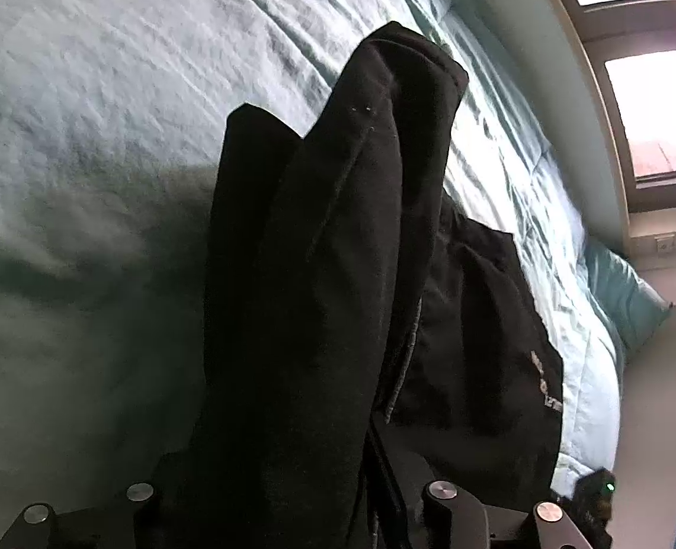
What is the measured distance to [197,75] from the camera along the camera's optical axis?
13.8 cm

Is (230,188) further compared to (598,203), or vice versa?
(598,203)

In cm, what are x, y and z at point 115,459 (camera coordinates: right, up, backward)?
(-7.0, -5.7, -8.9)

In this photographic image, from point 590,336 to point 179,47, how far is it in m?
1.027

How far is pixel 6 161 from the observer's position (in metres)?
0.076

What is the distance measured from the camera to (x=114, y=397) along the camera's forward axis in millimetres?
95

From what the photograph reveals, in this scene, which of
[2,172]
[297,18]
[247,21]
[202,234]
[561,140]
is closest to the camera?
[2,172]

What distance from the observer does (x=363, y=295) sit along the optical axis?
3.63 inches

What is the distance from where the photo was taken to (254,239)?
112 mm

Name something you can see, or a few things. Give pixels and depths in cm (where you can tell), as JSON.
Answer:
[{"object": "pale blue-green bed cover", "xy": [7, 159], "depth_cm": 7.6}, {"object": "pillow", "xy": [623, 301]}, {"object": "black padded garment", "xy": [333, 277], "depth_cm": 9.0}]

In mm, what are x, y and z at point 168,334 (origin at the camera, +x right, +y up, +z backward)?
(-58, -19, -114)

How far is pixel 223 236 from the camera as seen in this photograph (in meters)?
0.112

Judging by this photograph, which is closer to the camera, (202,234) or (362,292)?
(362,292)

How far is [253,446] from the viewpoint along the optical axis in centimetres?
7.0

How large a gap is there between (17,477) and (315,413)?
0.094m

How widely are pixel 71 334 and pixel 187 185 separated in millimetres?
70

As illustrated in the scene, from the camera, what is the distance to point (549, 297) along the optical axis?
66.9 centimetres

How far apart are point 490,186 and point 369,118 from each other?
41.1cm
